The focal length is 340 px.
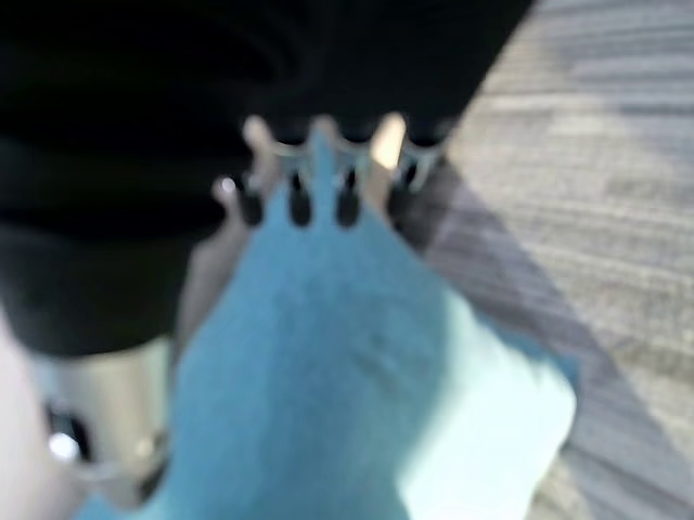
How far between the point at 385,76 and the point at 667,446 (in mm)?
458

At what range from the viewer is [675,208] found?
40.8 cm

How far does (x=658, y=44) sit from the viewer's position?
0.50 meters

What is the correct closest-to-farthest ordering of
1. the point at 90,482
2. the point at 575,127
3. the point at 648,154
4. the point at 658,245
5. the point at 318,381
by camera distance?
the point at 90,482, the point at 318,381, the point at 658,245, the point at 648,154, the point at 575,127

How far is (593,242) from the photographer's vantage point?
0.44 metres

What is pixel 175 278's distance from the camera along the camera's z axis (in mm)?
69

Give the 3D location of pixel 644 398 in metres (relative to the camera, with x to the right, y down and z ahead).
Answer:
(0.326, 0.126, 0.353)

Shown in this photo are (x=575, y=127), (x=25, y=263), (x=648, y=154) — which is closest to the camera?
(x=25, y=263)

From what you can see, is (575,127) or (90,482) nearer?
(90,482)

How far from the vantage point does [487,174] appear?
565 millimetres

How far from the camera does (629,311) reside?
0.39 metres

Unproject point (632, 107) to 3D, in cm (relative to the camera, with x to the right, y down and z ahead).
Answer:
(42.9, -24.0, 48.3)

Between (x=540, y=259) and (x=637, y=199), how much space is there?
5.17 inches

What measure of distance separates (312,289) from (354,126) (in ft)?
0.46

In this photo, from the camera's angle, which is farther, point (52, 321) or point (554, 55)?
point (554, 55)

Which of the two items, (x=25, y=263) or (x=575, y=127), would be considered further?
(x=575, y=127)

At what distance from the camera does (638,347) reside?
1.225 feet

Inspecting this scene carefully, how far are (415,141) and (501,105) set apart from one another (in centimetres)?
62.3

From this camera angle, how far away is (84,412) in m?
0.07

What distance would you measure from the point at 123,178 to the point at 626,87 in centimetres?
69.9

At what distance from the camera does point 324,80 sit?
0.07 metres

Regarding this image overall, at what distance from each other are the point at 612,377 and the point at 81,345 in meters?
0.48

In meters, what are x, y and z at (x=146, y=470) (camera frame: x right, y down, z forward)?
(-0.043, 0.046, 0.081)
